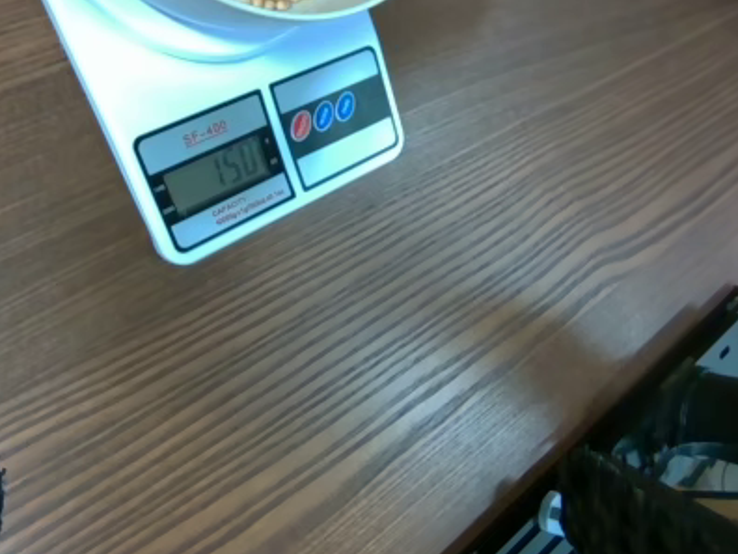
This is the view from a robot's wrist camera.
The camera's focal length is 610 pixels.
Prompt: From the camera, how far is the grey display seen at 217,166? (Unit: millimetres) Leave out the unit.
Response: 270

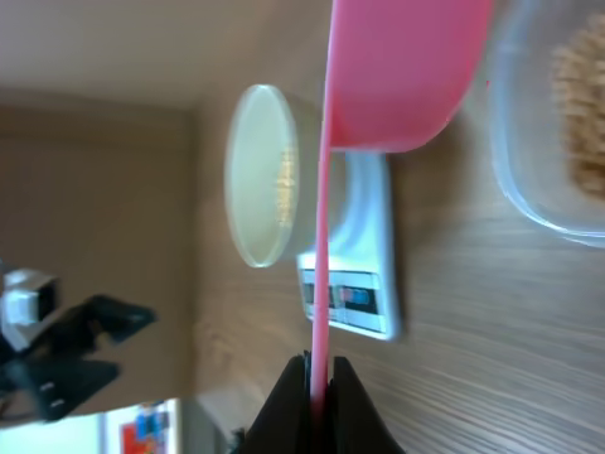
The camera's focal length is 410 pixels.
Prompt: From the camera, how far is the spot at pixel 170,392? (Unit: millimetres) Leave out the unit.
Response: 1124

